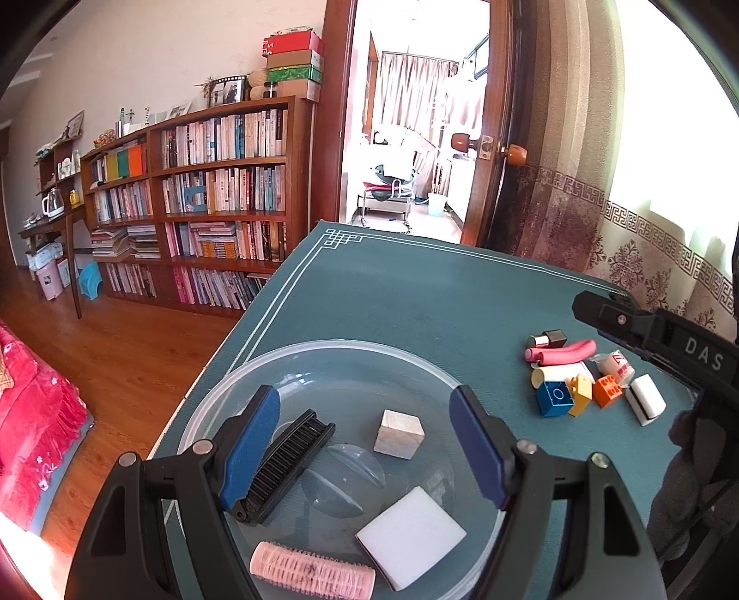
Relative to the spot at pixel (373, 549), the spot at pixel (218, 189) is further back by 96 centimeters.
The z-distance from the camera to the bowl @ (324, 351) is 23 centimeters.
The camera sees the spot at pixel (203, 101) at a depth of 89 centimeters.
